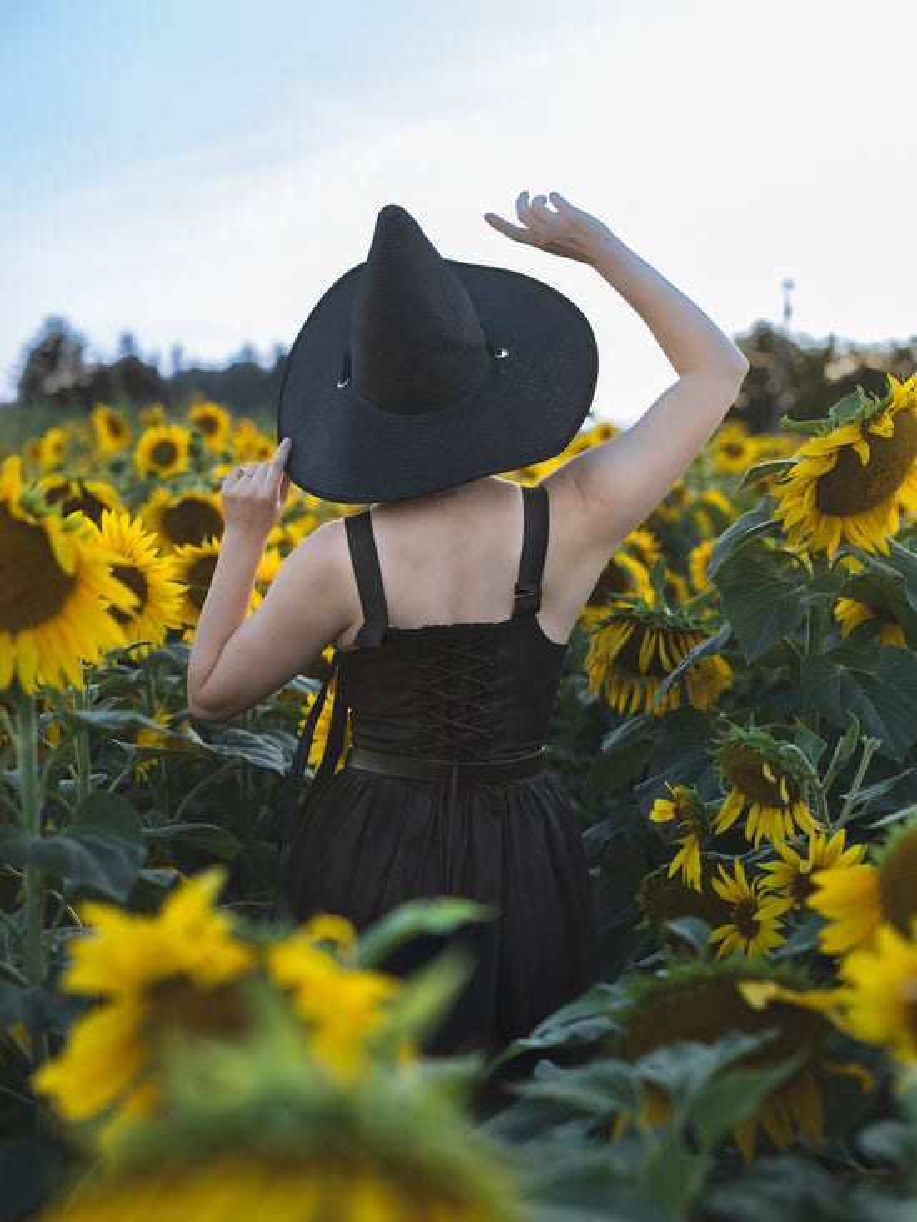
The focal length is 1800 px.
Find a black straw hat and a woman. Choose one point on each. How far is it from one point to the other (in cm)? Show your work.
Black straw hat: pixel (430, 375), depth ≈ 226.4 cm
Woman: pixel (449, 580), depth ≈ 227.5 cm
Offset across the image ≈ 25.8 cm
Depth offset = 227.5 − 226.4 = 1.1 cm
Total distance = √(offset across the image² + depth offset²) = √(25.8² + 1.1²) = 25.8 cm
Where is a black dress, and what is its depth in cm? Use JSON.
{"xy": [454, 799], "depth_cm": 231.0}
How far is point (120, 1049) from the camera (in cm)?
136.4
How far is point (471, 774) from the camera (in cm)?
234.8
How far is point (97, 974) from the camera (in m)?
1.36
